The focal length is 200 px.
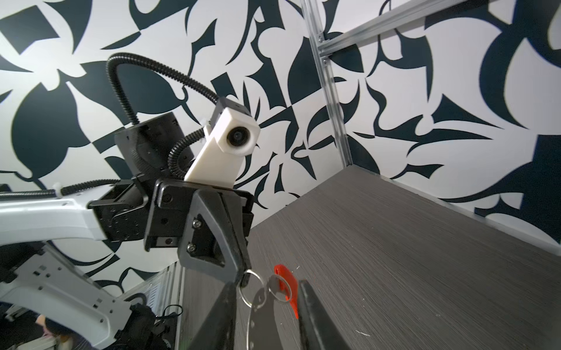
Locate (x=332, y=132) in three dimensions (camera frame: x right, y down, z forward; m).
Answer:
(0.243, -0.160, 0.763)

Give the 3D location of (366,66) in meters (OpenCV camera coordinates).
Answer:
(0.262, -0.281, 0.532)

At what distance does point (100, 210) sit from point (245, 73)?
0.511 meters

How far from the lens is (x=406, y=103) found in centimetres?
47.7

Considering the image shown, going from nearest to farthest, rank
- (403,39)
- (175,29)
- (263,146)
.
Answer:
(403,39) < (175,29) < (263,146)

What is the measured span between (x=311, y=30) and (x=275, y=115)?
0.266 metres

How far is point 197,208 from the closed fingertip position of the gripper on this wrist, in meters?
0.096

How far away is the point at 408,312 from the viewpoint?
0.341 meters

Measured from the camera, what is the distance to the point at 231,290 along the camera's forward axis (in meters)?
0.089

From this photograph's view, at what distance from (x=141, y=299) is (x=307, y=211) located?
1.981 ft

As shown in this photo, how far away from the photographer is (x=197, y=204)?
6.51 inches

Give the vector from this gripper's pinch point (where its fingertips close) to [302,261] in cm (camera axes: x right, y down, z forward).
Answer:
(8.3, 15.4, 41.5)

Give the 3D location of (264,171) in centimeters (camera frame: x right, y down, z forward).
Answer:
(-2.2, -1.8, 72.3)

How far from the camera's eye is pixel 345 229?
534 mm

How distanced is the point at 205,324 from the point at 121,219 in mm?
236

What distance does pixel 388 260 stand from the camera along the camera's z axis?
42.4 centimetres

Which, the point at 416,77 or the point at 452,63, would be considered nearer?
the point at 452,63

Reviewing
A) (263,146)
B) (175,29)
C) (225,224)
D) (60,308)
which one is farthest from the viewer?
(263,146)

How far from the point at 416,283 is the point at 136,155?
19.62 inches

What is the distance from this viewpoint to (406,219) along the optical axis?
1.580ft

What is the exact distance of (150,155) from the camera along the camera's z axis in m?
0.218

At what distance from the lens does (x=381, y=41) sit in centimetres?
46.3

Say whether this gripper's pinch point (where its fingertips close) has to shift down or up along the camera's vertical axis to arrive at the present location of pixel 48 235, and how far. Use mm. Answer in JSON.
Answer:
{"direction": "down", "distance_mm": 25}

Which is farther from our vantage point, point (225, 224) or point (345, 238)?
point (345, 238)

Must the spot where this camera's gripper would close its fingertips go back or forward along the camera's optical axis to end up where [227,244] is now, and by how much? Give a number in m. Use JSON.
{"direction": "forward", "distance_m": 0.044}

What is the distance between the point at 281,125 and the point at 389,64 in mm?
343

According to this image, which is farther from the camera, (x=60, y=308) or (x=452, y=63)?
(x=452, y=63)
